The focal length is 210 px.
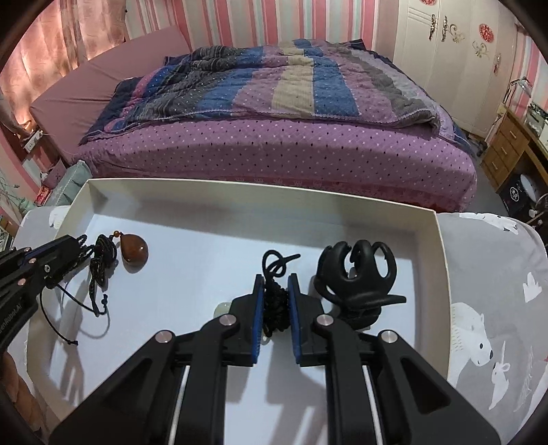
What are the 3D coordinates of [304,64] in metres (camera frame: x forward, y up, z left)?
(0.985, 0.964, -0.178)

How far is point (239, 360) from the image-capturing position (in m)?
0.063

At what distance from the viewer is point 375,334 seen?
0.111 metres

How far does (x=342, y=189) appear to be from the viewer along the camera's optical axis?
800mm

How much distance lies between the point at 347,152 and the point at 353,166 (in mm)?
63

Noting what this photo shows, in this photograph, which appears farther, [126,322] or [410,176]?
[410,176]

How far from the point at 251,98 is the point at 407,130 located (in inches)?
24.48

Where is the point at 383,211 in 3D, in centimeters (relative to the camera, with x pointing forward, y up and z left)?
(12.6, 0.9, -7.2)

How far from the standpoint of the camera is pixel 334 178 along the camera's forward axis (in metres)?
0.764

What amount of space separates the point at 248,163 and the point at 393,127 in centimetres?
57.2

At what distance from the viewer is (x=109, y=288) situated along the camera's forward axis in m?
0.132

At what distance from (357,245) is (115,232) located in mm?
189

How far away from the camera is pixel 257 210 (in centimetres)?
14.3

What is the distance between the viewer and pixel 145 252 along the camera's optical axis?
0.143 metres

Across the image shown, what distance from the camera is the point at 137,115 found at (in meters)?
0.822

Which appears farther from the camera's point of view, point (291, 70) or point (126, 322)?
point (291, 70)

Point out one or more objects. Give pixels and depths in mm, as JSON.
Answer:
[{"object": "tray wall", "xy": [442, 274], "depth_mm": 98}]

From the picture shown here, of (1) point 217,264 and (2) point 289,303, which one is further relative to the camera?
(1) point 217,264
